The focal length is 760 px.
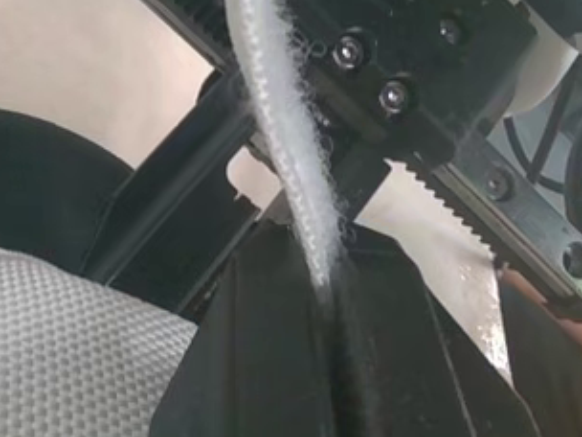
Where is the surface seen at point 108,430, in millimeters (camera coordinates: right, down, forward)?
(-21, 25, 88)

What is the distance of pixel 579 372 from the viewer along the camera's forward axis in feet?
2.846

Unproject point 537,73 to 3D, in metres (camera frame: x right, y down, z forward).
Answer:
(0.042, -0.025, 0.132)

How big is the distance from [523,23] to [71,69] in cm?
12.3

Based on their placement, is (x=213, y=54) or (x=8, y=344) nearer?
(x=8, y=344)

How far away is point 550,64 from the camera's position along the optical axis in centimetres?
13.1

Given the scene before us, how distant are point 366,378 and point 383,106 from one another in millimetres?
60

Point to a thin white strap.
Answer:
[276,125]

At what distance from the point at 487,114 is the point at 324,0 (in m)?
0.032

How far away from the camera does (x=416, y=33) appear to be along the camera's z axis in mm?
115

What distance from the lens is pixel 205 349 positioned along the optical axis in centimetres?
6.8

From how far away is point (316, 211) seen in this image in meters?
0.080

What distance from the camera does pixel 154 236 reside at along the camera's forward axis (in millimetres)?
117

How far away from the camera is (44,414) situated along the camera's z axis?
8.6cm

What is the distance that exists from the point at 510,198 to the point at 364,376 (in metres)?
0.070

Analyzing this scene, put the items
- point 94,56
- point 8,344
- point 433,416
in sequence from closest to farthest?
point 433,416, point 8,344, point 94,56

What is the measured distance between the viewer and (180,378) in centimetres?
6.6
